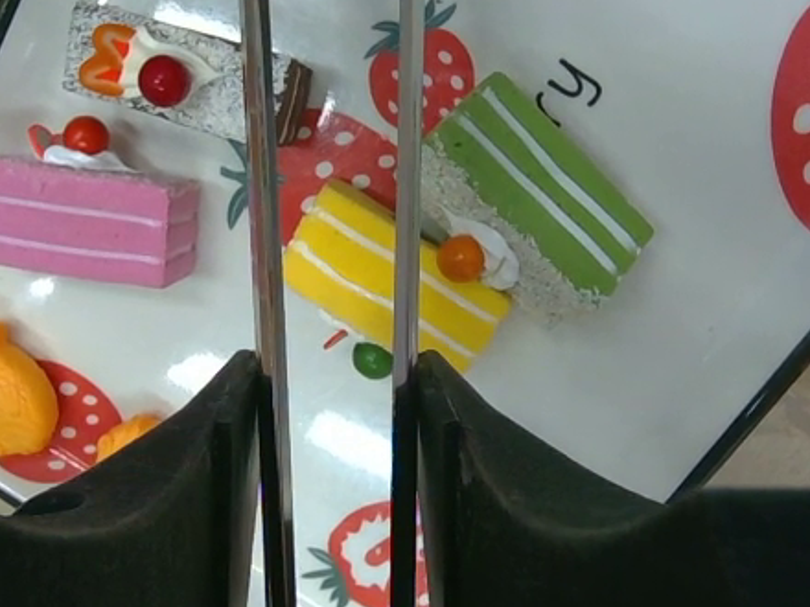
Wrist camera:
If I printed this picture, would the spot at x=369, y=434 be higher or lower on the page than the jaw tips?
Lower
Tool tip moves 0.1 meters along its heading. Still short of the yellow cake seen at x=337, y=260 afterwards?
No
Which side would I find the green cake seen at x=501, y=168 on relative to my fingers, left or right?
right
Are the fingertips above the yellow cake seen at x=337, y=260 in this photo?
No
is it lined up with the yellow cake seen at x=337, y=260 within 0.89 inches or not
No
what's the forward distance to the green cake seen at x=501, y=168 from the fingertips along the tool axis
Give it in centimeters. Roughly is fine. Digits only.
6
